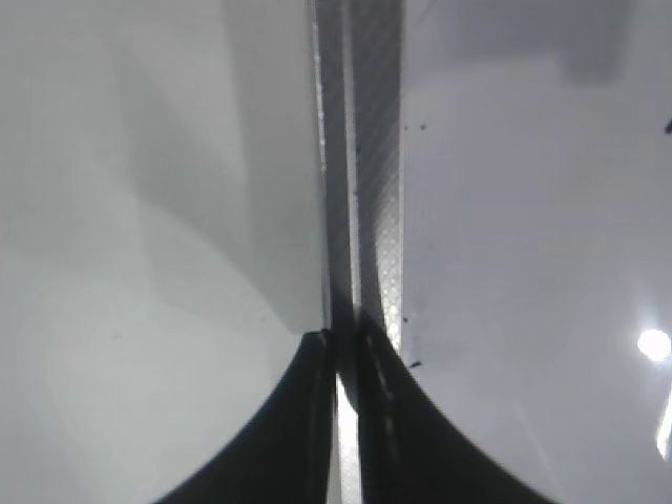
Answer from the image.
The estimated depth of the point at (467, 208) from the camera is 12.6cm.
The point at (368, 46) sits 10.6cm from the camera.
From the viewpoint of this photo, the point at (285, 310) is 13.6cm away.
Of the point at (498, 390) and the point at (658, 156), the more remote from the camera is the point at (498, 390).
A straight line from the point at (658, 156) to the point at (368, 46) would be 7.7cm long.
The camera is separated from the point at (330, 193) by 12.0cm.
